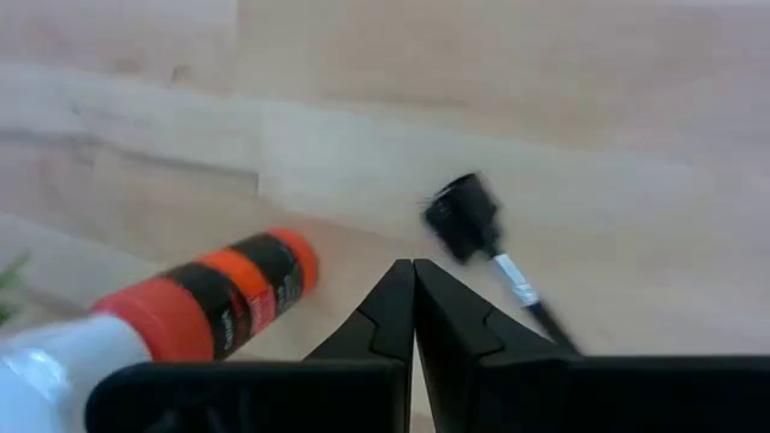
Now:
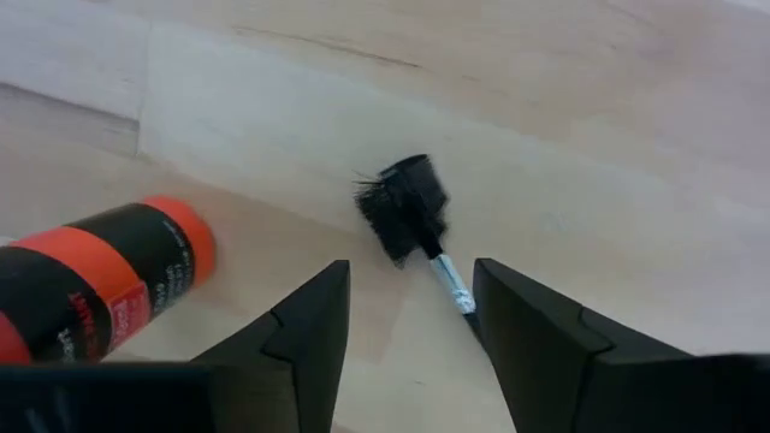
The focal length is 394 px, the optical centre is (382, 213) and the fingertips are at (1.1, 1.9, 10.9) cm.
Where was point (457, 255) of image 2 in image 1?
[513, 254]
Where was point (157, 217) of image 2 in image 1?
[275, 241]
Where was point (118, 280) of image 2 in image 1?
[255, 284]
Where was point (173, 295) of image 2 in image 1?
[290, 297]
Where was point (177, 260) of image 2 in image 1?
[290, 271]
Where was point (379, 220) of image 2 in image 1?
[442, 230]
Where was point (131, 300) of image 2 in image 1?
[263, 297]
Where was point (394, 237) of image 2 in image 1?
[457, 244]
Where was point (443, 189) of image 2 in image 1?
[494, 200]
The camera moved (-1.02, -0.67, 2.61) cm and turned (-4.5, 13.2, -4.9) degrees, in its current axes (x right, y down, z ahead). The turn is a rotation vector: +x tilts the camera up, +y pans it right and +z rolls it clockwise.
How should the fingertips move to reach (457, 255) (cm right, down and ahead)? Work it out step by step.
In image 1: (513, 254)
Lens distortion: small
With the camera's turn undone = (513, 254) rotated by (4.5, -13.2, 4.9) degrees = (415, 228)
Disparity in x = 415 - 457 = -42 px
Pixels from centre = 415 - 382 = 33 px
Depth = (focal length * move right - pixels from centre * move ahead) / disparity = (394 * (-1.02) - 33 * 2.61) / (-42) = (-401.88 - 86.13) / (-42) = -488.01 / (-42) = 11.6 cm
Right of the camera = (x - centre x) * depth / focal length = (457 - 382) * 11.6 / 394 = 2.2 cm
Down from the camera = (y - centre y) * depth / focal length = (255 - 213) * 11.6 / 394 = 1.2 cm
Offset = (right, down, depth) - fingertips = (2.2, 1.2, 11.6) - (1.1, 1.9, 10.9) = (1.1, -0.7, 0.7) cm
Would closing now pinch that exact spot? maybe
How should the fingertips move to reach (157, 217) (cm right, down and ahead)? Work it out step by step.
In image 1: (275, 241)
Lens distortion: small
With the camera's turn undone = (275, 241) rotated by (4.5, -13.2, 4.9) degrees = (168, 197)
Disparity in y = 197 - 217 = -20 px
Pixels from centre = 197 - 213 = -16 px
Depth = (focal length * move down - pixels from centre * move ahead) / disparity = (394 * (-0.67) - (-16) * 2.61) / (-20) = (-263.98 - (-41.76)) / (-20) = -222.22 / (-20) = 11.1 cm
Right of the camera = (x - centre x) * depth / focal length = (157 - 382) * 11.1 / 394 = -6.3 cm
Down from the camera = (y - centre y) * depth / focal length = (217 - 213) * 11.1 / 394 = 0.1 cm
Offset = (right, down, depth) - fingertips = (-6.3, 0.1, 11.1) - (1.1, 1.9, 10.9) = (-7.4, -1.8, 0.2) cm
Would closing now pinch that exact spot? no
